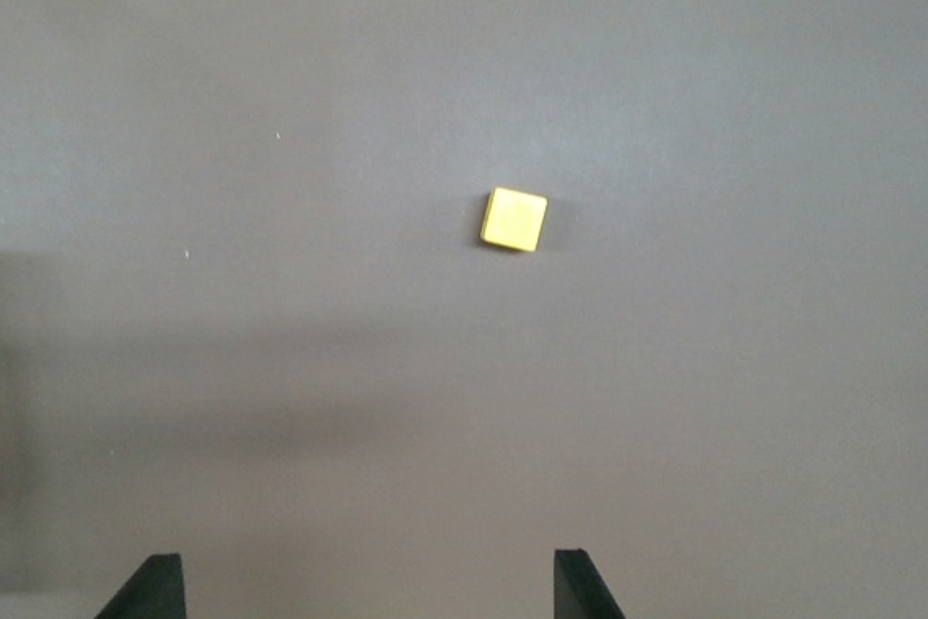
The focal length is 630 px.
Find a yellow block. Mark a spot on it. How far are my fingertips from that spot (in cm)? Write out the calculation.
Where the fingertips would meet: at (369, 561), depth: about 16.4 cm
Yellow block: at (513, 219), depth: about 60.6 cm
Ahead = object depth - fingertip depth = 60.6 - 16.4 = 44.2 cm
Right of the fingertips: about 10.9 cm
Down from the fingertips: about -16.8 cm
Distance = sqrt(ahead^2 + right^2 + down^2) = sqrt(44.2^2 + 10.9^2 + (-16.8)^2) = 48.5 cm
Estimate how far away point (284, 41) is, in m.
0.614
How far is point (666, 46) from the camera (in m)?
0.600
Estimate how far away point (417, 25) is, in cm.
60.7
